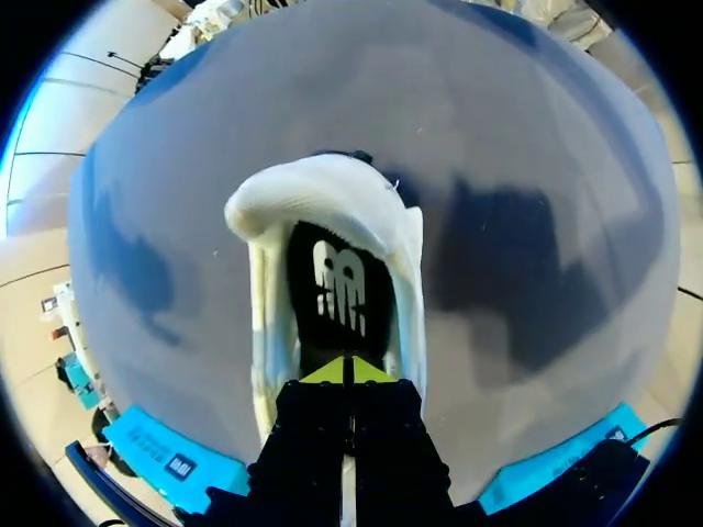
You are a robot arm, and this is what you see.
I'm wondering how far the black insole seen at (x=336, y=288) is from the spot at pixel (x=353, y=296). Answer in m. 0.011 m
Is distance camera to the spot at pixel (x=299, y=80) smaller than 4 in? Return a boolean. False
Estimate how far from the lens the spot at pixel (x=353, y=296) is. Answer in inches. 5.2 in
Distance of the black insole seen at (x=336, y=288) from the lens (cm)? 12.9 cm
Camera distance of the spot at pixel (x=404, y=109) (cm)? 14.6 cm
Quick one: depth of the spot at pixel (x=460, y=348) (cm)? 17.0 cm
